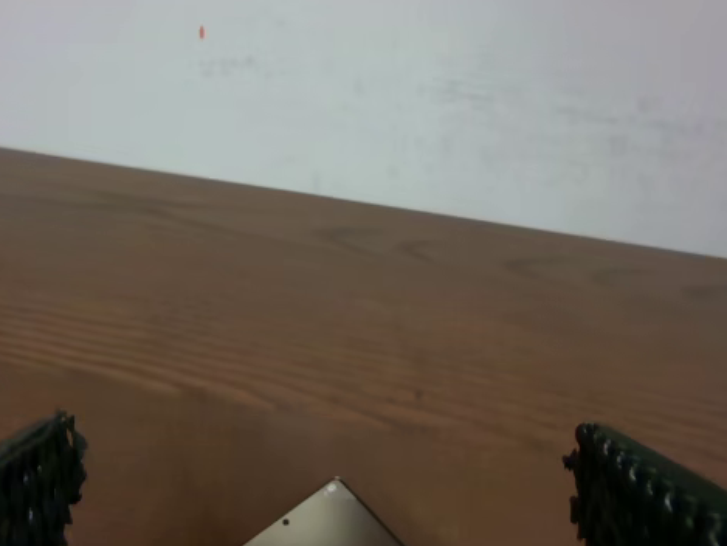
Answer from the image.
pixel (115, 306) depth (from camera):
37 cm
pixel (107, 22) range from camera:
53 cm
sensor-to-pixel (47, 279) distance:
39 cm
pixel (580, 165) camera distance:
60 cm
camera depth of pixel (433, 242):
56 cm
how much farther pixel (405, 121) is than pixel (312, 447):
28 cm
